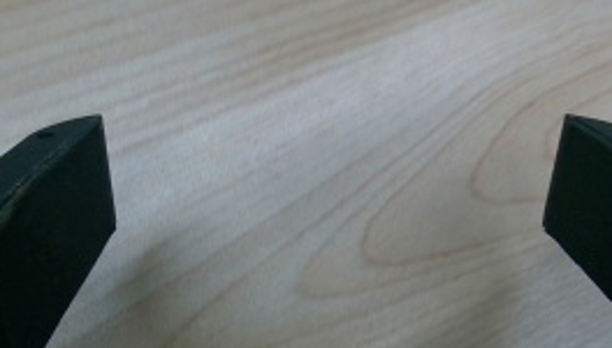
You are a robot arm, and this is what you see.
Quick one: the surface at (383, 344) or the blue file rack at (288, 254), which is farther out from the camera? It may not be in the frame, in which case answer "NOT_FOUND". NOT_FOUND
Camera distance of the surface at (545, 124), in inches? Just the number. 5.6
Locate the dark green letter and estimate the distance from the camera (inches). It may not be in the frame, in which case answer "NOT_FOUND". NOT_FOUND
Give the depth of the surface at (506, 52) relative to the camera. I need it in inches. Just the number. 5.9
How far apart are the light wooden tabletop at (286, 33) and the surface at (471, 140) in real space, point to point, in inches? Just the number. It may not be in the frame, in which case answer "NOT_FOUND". 2.4
